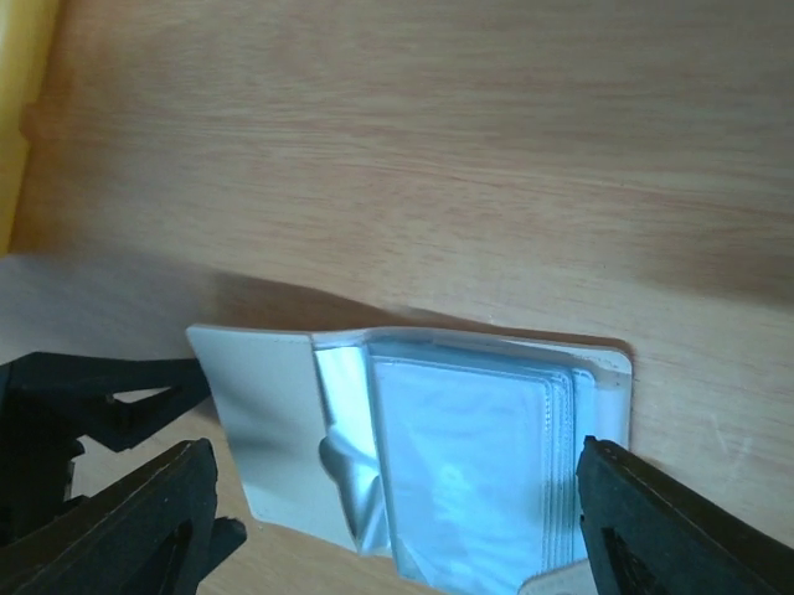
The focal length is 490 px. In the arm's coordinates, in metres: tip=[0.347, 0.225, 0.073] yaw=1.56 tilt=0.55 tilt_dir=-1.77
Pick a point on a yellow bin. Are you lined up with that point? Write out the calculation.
Yellow bin: pixel (22, 86)
Spot straight below the gripper: (496, 356)
Gap right in the image ≈ -0.208 m
Gap up in the image ≈ 0.078 m
Image right, in the arm's axes = (cos(yaw), sin(yaw)) = (cos(1.56), sin(1.56)) = (0.011, 1.000)
Image up, in the arm's axes = (-sin(yaw), cos(yaw)) = (-1.000, 0.011)
Move = gap right × image right + gap up × image up = -0.208 × (0.011, 1.000) + 0.078 × (-1.000, 0.011) = (-0.080, -0.207) m
New position = tip + move = (0.347, 0.225) + (-0.080, -0.207) = (0.267, 0.018) m
Length of the move = √((-0.080)² + (-0.207)²) = 0.222 m
Lined up (within 0.02 m)? 0.222 ≥ 0.02, so no
